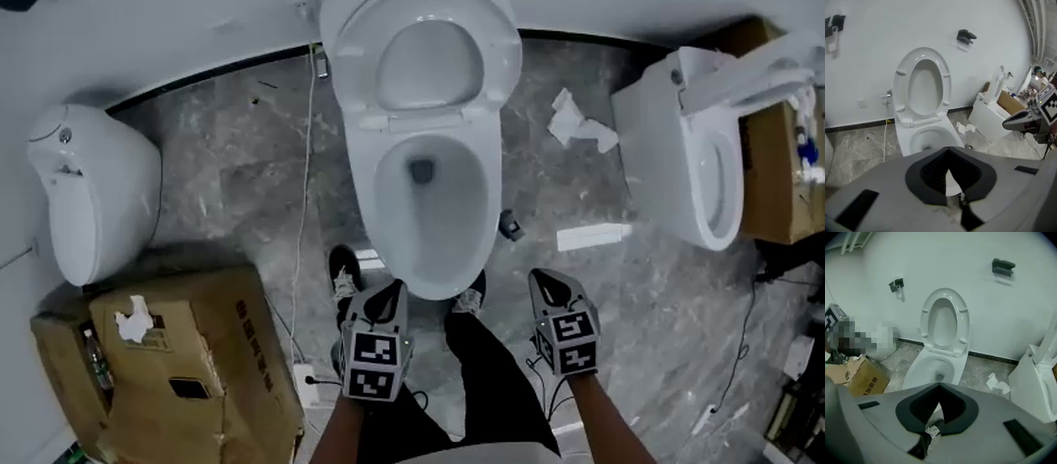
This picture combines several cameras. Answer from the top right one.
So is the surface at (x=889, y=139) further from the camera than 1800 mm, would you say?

No

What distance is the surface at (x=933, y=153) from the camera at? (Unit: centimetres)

9.0 cm

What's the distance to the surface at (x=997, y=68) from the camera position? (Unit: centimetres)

65.9 cm

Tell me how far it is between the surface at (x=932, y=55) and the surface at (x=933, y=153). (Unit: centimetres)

43.3 cm

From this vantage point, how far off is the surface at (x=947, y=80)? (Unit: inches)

17.3 in

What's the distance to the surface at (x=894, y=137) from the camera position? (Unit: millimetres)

764 mm

